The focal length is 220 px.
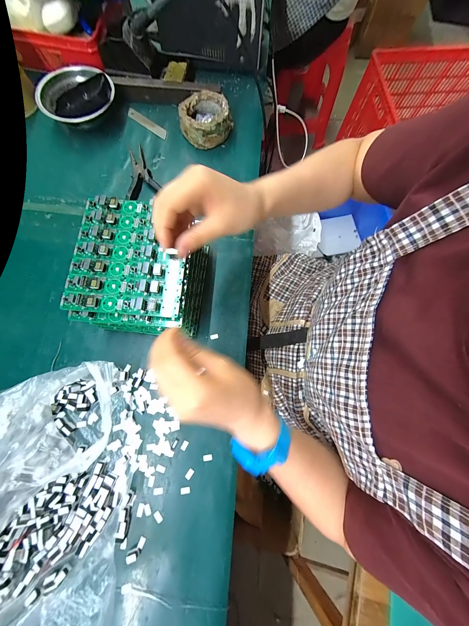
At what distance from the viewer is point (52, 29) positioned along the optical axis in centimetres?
36.9

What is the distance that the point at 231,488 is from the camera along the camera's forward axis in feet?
0.933

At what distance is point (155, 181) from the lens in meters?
0.373

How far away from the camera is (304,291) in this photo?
0.409m

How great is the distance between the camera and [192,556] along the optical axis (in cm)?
26.4

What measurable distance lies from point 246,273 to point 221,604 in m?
0.407

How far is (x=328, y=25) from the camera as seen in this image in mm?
808

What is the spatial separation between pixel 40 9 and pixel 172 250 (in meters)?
0.520

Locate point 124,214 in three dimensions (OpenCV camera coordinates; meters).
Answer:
(-0.140, -0.126, 0.283)

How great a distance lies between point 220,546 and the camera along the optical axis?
26.7 cm

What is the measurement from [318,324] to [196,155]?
0.363m

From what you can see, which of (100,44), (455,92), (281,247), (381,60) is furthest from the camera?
(455,92)

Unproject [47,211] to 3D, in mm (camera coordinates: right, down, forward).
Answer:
(-309, -169, 367)

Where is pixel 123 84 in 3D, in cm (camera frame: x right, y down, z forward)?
(-19.9, -40.8, 39.6)

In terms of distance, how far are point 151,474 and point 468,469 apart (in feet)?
1.024

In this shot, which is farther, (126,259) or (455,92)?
(455,92)

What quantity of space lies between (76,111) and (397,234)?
0.527 m

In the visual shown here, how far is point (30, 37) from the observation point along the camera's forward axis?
37.8cm

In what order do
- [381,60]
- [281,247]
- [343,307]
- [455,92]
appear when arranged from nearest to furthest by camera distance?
[343,307], [281,247], [381,60], [455,92]

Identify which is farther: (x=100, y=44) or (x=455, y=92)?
(x=455, y=92)

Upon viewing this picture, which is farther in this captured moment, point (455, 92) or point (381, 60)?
point (455, 92)

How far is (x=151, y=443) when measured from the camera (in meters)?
0.294

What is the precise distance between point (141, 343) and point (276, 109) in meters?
0.599
